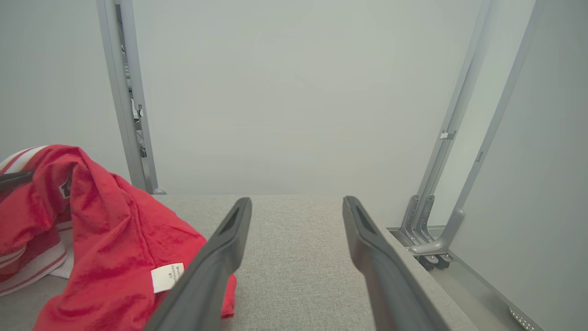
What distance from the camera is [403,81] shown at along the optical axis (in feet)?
2.180

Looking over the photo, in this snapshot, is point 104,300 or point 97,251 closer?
point 104,300

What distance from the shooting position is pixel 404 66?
2.127ft

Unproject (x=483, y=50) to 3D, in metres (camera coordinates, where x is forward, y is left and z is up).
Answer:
(0.652, -0.571, 0.400)

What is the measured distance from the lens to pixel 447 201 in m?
0.803

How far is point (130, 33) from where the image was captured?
0.524 metres

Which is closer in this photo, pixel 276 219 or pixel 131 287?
pixel 131 287

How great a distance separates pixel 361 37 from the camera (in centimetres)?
60.3

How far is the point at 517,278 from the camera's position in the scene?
56.0 cm

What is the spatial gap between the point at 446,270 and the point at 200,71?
1005 mm

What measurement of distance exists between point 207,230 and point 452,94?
81.1cm

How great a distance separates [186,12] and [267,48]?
0.203m

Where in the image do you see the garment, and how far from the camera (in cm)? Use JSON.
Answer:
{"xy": [105, 220], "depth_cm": 22.3}

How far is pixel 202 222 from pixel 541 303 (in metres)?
0.781

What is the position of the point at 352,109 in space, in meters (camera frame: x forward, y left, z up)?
(0.675, -0.174, 0.222)

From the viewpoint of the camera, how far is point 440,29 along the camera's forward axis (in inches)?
24.47

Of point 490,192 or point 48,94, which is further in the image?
point 490,192

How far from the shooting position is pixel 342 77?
0.635 metres
